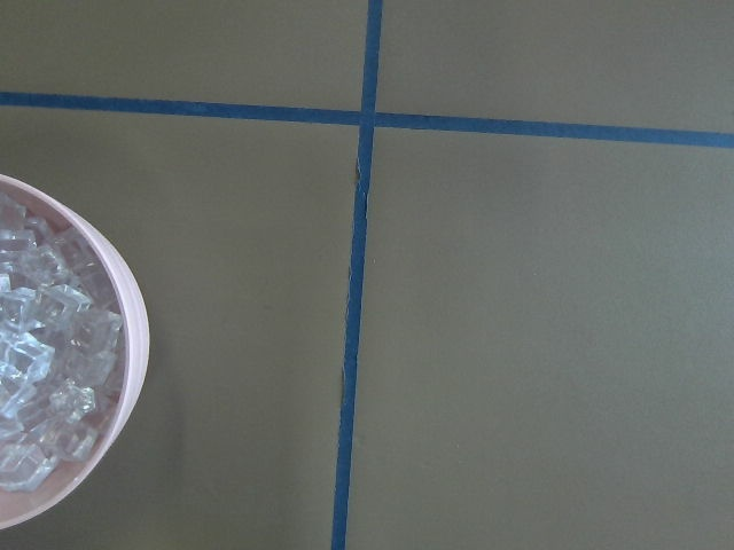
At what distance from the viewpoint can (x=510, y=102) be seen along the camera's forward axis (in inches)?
14.98

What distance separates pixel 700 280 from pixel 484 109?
197 mm

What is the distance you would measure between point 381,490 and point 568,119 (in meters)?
0.300

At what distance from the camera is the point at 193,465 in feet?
1.264

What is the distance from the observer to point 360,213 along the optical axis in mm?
383

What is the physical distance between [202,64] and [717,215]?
386 millimetres

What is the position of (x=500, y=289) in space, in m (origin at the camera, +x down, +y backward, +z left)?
(0.012, -0.382, -0.095)

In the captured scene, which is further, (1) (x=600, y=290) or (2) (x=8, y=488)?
(1) (x=600, y=290)

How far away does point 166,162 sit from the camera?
384mm

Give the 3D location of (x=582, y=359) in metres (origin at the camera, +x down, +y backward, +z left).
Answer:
(0.062, -0.381, -0.154)

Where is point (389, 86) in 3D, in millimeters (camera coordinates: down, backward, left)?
(-135, -382, -15)

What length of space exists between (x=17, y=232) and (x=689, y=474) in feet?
1.591

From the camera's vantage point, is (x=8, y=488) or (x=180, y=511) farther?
(x=180, y=511)

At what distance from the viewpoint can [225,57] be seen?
0.383m

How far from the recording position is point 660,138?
1.244ft

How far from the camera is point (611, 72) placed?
0.379 meters

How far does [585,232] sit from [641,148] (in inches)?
2.84

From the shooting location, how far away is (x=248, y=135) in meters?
0.383

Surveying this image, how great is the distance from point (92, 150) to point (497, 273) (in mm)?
306

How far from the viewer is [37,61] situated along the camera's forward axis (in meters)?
0.385
